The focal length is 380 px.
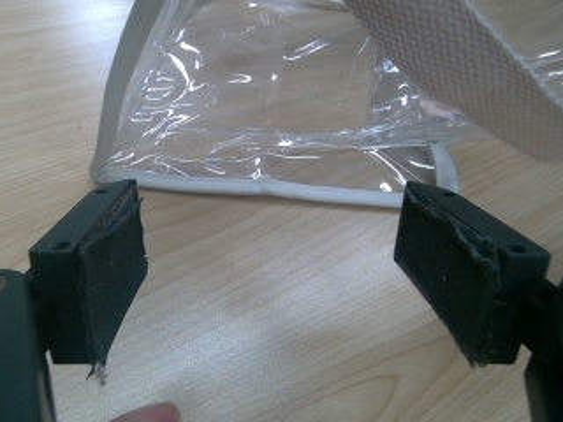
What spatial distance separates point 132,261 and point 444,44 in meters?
0.104

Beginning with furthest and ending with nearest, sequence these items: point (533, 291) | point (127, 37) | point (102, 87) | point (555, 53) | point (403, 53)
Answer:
point (555, 53), point (102, 87), point (127, 37), point (403, 53), point (533, 291)

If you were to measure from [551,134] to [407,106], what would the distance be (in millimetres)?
162

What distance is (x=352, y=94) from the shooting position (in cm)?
28.5

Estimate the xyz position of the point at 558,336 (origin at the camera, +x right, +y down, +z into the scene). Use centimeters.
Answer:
(4.7, 2.1, 6.9)

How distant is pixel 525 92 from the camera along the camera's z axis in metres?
0.115

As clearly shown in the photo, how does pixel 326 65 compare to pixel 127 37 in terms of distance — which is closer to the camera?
pixel 127 37

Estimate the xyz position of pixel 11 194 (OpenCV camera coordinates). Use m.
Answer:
(-0.146, -0.009, 0.193)

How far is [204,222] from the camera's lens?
0.201 meters

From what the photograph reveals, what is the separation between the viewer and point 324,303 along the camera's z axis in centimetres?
18.5

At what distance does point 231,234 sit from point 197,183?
0.117 ft

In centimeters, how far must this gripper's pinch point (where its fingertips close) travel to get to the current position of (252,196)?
11.0

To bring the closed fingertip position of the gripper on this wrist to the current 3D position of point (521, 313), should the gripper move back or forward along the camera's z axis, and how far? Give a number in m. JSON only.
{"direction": "back", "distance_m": 0.028}

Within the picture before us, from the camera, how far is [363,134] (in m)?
0.259

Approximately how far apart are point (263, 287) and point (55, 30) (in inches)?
10.65

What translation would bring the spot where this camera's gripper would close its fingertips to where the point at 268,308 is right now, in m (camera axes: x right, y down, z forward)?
(-0.001, 0.050, 0.071)

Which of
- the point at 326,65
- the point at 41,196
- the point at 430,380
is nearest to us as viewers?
the point at 430,380

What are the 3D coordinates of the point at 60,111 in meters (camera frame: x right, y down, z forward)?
(-0.143, -0.065, 0.235)

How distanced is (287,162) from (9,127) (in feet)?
0.569

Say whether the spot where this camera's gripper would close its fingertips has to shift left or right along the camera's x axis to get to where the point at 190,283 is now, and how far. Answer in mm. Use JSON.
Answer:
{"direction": "left", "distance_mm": 38}

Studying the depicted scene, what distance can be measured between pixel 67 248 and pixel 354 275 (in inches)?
5.97

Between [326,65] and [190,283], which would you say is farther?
[326,65]

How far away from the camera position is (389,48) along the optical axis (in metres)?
0.120

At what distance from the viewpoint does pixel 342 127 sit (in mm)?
261

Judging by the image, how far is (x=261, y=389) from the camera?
0.517 ft

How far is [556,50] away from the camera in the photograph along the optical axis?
36.6 cm

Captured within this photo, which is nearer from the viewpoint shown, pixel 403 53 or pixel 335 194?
pixel 403 53
